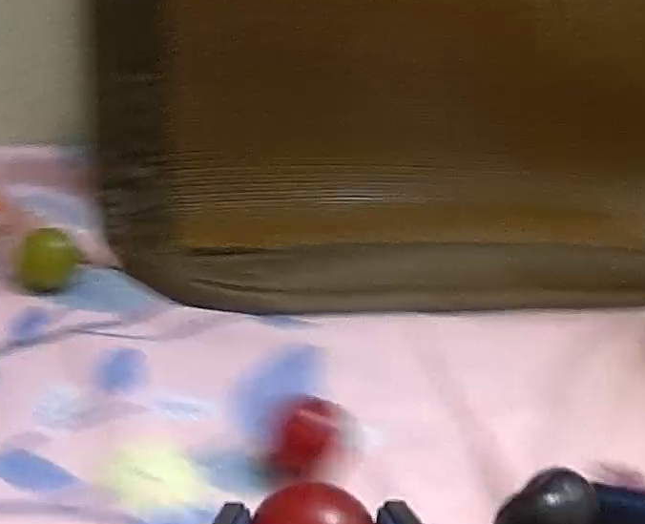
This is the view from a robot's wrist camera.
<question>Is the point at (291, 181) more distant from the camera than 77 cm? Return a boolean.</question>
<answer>False</answer>
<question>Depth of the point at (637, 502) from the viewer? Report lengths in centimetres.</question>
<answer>The point at (637, 502) sits about 16.7 cm away.</answer>
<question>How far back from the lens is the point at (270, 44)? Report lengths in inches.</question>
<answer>12.2 in from the camera.</answer>
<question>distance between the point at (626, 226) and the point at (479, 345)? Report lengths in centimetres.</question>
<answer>approx 16.0 cm</answer>
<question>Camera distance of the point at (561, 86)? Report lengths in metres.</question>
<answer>0.352 m or so.</answer>
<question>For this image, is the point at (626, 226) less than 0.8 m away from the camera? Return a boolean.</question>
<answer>True</answer>
